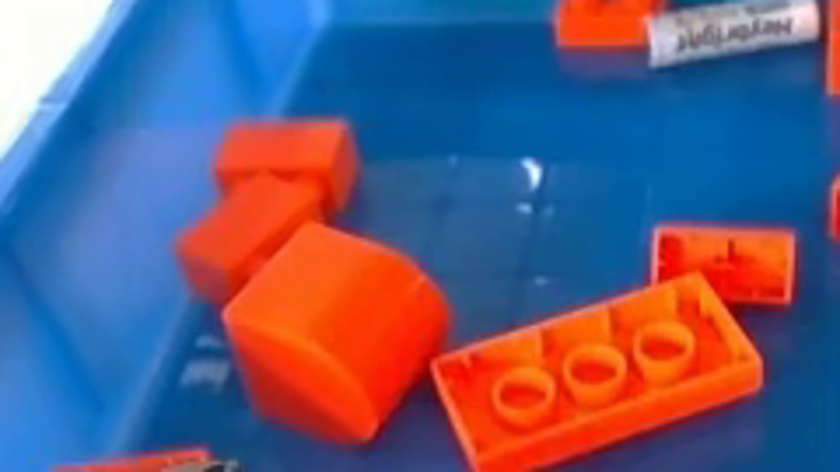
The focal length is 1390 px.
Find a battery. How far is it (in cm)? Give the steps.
Location: (778, 19)
Edge pixels: (649, 41), (818, 14)
Span in the image = sqrt((818 - 649)**2 + (41 - 14)**2) = 171 px
Actual span ~ 4.3 cm
Depth = focal length * actual span / span in the image = 1390 * 4.3 / 171 = 35.0 cm
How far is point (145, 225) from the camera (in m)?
0.289
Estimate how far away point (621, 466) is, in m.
0.267
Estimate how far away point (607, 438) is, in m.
0.265
